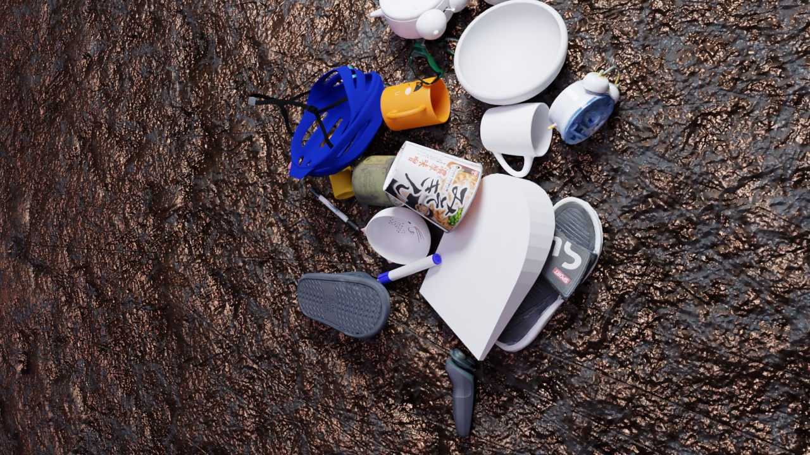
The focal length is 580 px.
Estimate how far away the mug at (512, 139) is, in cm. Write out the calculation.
Edges: (518, 103), (518, 177)
Actual span across the view ≈ 11.5 cm
Apparent span = 177 − 103 = 74 px
Depth = focal length × actual span / apparent span = 580 × 11.5 / 74 = 90.1 cm
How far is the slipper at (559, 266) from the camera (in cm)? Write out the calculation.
Edges: (581, 199), (515, 351)
Actual span across the view ≈ 25.4 cm
Apparent span = √((581 − 515)² + (351 − 199)²) = 166 px
Depth = focal length × actual span / apparent span = 580 × 25.4 / 166 = 88.7 cm
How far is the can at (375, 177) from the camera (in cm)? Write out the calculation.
Edges: (374, 155), (374, 205)
Actual span across the view ≈ 8.8 cm
Apparent span = 205 − 155 = 50 px
Depth = focal length × actual span / apparent span = 580 × 8.8 / 50 = 102.1 cm
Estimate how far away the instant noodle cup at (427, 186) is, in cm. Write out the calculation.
Edges: (393, 161), (472, 200)
Actual span across the view ≈ 14.0 cm
Apparent span = √((472 − 393)² + (200 − 161)²) = 88 px
Depth = focal length × actual span / apparent span = 580 × 14.0 / 88 = 92.3 cm
